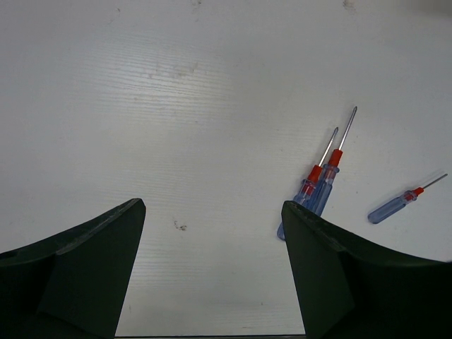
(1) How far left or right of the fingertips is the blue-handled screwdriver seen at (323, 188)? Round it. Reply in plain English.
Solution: For the blue-handled screwdriver seen at (323, 188): 5 inches to the right.
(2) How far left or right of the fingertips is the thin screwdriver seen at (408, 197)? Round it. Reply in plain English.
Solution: For the thin screwdriver seen at (408, 197): 10 inches to the right.
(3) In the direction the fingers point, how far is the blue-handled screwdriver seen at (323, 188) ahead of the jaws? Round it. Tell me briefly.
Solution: Estimated 5 inches.
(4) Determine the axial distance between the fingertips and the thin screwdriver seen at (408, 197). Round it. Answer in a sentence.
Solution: That'd be 5 inches.
